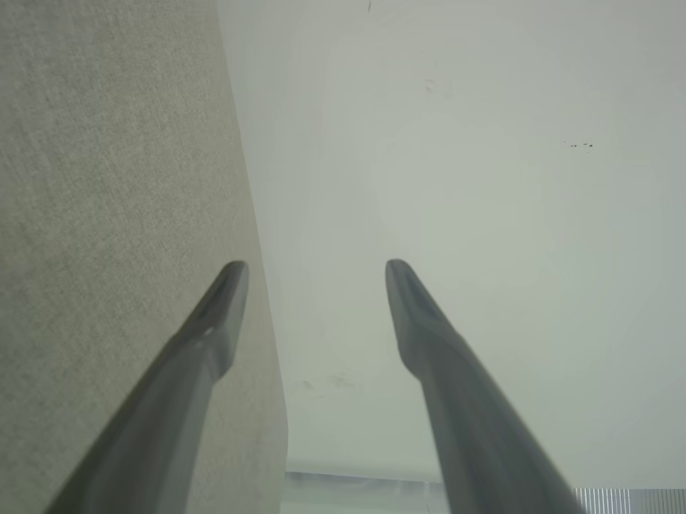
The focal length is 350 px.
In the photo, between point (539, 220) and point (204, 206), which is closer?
point (204, 206)

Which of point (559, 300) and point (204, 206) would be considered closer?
point (204, 206)

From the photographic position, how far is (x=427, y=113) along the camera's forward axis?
383mm

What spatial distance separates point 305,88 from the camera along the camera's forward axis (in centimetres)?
41.7

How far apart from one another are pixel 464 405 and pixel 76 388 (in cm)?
16.6

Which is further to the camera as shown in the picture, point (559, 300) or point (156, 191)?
point (559, 300)

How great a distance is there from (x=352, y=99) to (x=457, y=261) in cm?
23.8

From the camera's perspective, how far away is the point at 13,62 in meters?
0.111

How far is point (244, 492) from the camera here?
1.183ft

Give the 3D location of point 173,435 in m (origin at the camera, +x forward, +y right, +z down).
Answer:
(0.062, -0.031, 0.032)

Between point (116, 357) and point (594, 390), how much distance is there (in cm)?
67.6

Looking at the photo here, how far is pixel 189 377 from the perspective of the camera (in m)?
0.071

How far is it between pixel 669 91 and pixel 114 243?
0.547m

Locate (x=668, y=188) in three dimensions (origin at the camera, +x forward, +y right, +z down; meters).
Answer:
(0.418, 0.393, -0.083)

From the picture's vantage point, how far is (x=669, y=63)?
0.365 m

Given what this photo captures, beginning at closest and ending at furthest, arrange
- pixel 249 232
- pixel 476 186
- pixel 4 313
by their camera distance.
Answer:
pixel 4 313
pixel 249 232
pixel 476 186

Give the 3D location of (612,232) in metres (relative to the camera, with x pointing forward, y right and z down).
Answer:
(0.427, 0.328, -0.030)

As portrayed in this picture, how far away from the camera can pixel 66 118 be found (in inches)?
5.24

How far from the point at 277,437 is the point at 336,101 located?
0.455m

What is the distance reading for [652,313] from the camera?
19.41 inches

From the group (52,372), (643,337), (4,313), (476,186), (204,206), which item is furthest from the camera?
(643,337)

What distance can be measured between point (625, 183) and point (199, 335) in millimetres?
493

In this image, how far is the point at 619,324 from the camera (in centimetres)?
49.8
